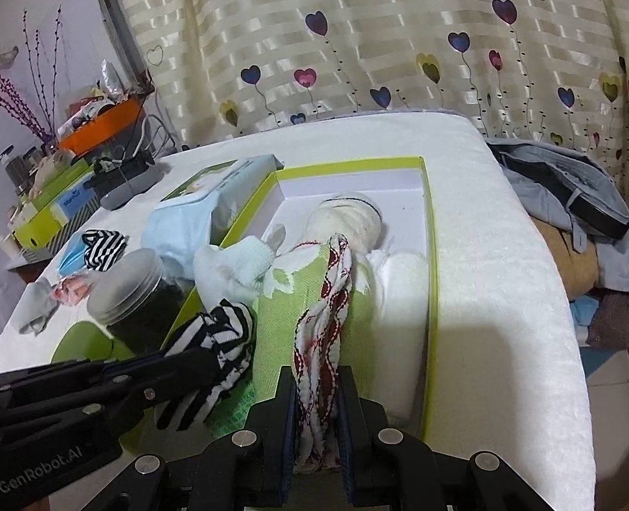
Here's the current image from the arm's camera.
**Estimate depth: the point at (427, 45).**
Its depth is about 541 millimetres.

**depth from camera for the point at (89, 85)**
About 724 millimetres.

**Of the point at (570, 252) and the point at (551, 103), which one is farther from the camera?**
The point at (551, 103).

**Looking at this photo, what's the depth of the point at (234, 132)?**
Depth: 728 millimetres.

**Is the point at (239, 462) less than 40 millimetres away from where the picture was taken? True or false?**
False

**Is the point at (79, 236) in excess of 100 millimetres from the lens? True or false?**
True

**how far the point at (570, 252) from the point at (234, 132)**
The distance is about 765 millimetres.

